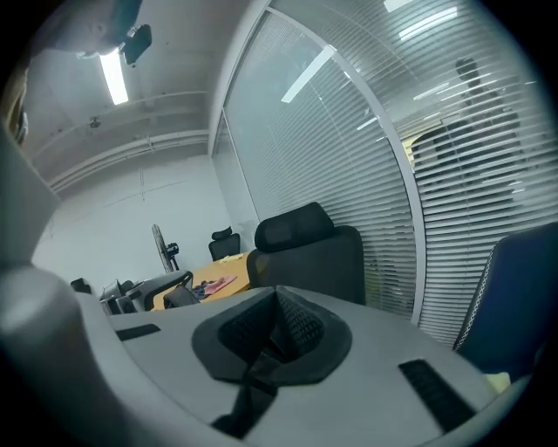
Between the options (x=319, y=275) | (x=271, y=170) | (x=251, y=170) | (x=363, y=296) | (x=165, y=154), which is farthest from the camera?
(x=165, y=154)

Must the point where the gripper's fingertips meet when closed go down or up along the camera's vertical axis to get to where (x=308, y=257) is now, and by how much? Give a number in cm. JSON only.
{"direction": "down", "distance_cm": 10.1}

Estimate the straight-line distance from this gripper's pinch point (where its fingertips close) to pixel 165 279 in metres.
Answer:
0.187

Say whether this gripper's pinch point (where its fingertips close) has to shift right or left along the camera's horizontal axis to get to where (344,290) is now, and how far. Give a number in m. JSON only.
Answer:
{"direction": "right", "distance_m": 0.247}

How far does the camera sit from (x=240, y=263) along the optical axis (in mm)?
1000

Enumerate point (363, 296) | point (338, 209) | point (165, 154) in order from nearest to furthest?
point (363, 296) → point (338, 209) → point (165, 154)

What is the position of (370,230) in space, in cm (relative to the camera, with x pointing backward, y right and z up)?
(-46.1, 36.6, -3.9)

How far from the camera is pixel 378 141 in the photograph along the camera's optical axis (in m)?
0.341

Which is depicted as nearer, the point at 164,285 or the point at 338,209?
the point at 164,285

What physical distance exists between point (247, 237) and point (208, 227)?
0.846m

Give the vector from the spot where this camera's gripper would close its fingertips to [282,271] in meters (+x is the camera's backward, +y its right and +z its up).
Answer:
(-0.446, 0.025, -0.173)

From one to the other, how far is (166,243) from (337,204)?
234.9 centimetres

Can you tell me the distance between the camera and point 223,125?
4.149 feet

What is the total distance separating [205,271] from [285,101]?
1.353m

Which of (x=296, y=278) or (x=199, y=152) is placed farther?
(x=199, y=152)

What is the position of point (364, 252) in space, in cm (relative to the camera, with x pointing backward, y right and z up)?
(-50.6, 37.5, -14.2)

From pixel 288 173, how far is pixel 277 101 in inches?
16.99

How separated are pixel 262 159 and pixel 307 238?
0.654 m

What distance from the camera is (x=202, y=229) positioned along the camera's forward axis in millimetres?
1957

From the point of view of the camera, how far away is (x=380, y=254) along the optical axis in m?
0.448

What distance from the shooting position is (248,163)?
1060 millimetres

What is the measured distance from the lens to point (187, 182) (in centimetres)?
194.9

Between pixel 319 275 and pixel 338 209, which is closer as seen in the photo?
pixel 319 275

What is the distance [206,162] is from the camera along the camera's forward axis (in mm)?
2111

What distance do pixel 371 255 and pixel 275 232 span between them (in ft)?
1.450

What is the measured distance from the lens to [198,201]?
1984mm

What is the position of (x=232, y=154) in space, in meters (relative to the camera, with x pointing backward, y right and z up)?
(-1.275, -0.494, 0.693)
